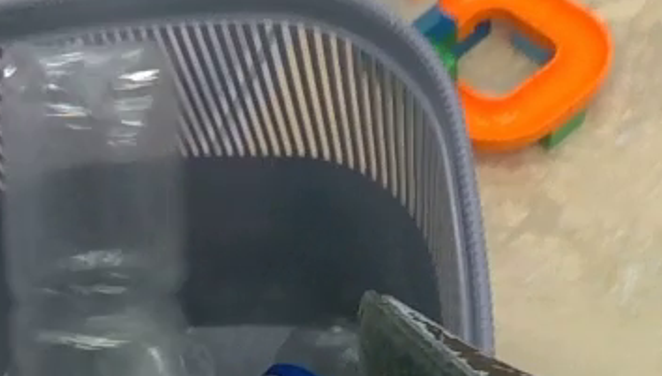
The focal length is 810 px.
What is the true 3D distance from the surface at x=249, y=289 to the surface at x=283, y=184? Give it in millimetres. 125 millimetres
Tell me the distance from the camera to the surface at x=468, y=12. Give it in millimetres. Around 591 millimetres.
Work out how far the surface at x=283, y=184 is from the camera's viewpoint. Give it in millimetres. Approximately 378 millimetres.
